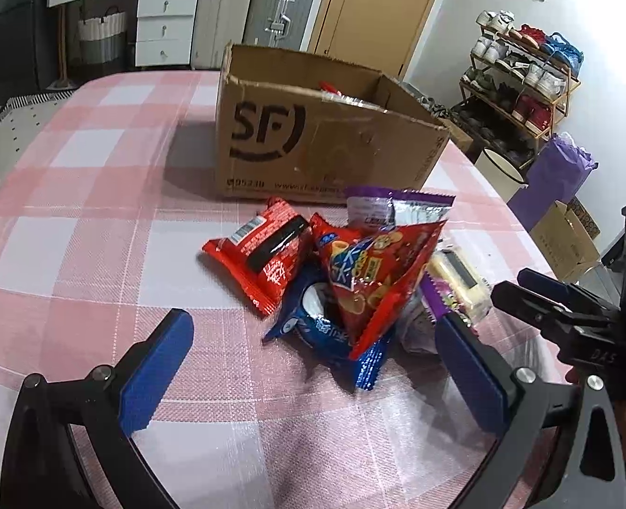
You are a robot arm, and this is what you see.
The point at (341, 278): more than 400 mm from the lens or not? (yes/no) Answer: No
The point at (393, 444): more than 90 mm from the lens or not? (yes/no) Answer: Yes
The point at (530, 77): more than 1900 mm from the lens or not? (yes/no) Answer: No
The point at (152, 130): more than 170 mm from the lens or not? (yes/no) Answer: Yes
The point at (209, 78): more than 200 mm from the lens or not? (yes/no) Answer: Yes
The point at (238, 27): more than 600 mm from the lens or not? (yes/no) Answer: Yes
